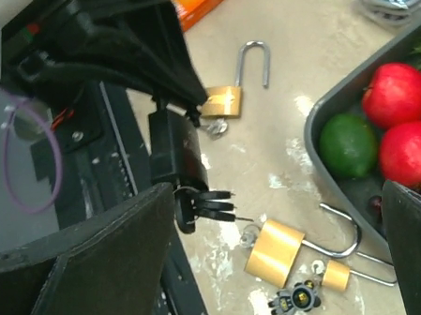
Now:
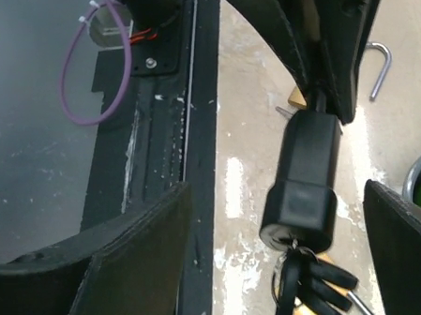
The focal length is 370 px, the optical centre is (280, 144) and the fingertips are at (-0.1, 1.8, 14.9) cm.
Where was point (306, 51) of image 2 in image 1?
[140, 79]
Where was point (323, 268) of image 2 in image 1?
[207, 194]
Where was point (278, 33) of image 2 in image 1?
[117, 78]
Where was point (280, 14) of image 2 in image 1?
[106, 70]
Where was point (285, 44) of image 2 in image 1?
[126, 81]
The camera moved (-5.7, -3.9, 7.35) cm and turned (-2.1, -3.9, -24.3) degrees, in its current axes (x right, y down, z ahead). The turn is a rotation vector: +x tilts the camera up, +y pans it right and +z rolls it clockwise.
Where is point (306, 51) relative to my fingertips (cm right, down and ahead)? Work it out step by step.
In image 1: (140, 79)
Lens distortion: small
Corrected for the turn = (140, 79) rotated by (2.1, 3.9, 24.3) degrees = (207, 20)
Disparity in x = 207 - 306 = -99 px
Pixels from centre = 207 - 280 = -73 px
Depth = (focal length * move right - pixels from centre * move ahead) / disparity = (370 * (-5.7) - (-73) * 7.35) / (-99) = (-2109 - (-536.55)) / (-99) = -1572.45 / (-99) = 15.9 cm
Right of the camera = (x - centre x) * depth / focal length = (306 - 280) * 15.9 / 370 = 1.1 cm
Down from the camera = (y - centre y) * depth / focal length = (51 - 144) * 15.9 / 370 = -4.0 cm
From the fingertips = (right, down, depth) - fingertips = (1.1, -4.0, 15.9) - (-0.1, 1.8, 14.9) = (1.2, -5.8, 1.0) cm
Between the fingers? no
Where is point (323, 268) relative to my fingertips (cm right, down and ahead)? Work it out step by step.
In image 1: (207, 194)
Lens distortion: small
Corrected for the turn = (207, 194) rotated by (2.1, 3.9, 24.3) degrees = (221, 151)
Disparity in y = 151 - 268 = -117 px
Pixels from centre = 151 - 144 = 7 px
Depth = (focal length * move down - pixels from centre * move ahead) / disparity = (370 * (-3.9) - 7 * 7.35) / (-117) = (-1443 - 51.45) / (-117) = -1494.45 / (-117) = 12.8 cm
Right of the camera = (x - centre x) * depth / focal length = (323 - 280) * 12.8 / 370 = 1.5 cm
Down from the camera = (y - centre y) * depth / focal length = (268 - 144) * 12.8 / 370 = 4.3 cm
From the fingertips = (right, down, depth) - fingertips = (1.5, 4.3, 12.8) - (-0.1, 1.8, 14.9) = (1.6, 2.5, -2.1) cm
Between the fingers? maybe
